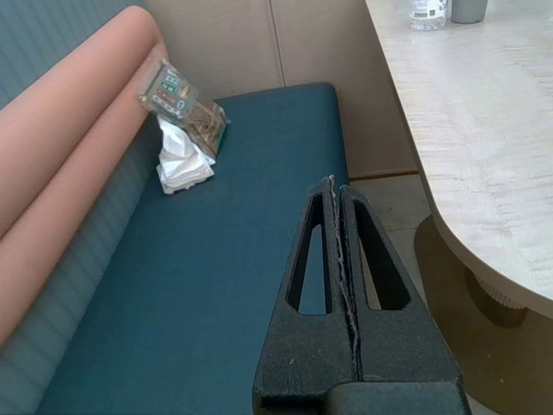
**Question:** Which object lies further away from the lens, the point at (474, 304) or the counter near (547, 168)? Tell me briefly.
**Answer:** The point at (474, 304) is further away.

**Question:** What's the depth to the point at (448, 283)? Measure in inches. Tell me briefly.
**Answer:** I'd say 44.5in.

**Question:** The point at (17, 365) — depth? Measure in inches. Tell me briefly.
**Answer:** Estimated at 26.8in.

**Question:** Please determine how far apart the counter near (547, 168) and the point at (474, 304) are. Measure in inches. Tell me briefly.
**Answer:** They're about 30.3in apart.

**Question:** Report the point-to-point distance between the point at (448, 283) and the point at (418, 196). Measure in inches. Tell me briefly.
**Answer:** It's about 22.0in.

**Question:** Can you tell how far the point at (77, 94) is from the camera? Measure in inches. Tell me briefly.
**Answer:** 32.6in from the camera.

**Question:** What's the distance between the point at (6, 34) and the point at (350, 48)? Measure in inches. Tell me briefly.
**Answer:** About 42.5in.

